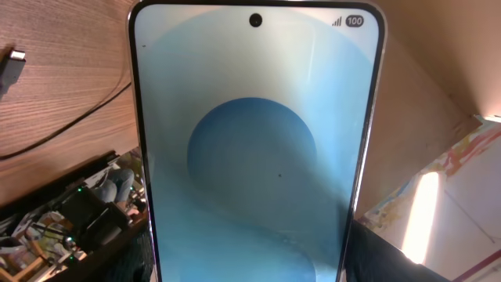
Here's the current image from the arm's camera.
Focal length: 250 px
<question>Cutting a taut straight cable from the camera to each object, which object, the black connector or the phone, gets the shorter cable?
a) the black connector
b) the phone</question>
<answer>b)</answer>
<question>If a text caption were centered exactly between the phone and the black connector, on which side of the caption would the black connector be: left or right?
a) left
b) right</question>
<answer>a)</answer>
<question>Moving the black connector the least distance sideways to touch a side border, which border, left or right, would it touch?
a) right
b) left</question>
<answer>b)</answer>
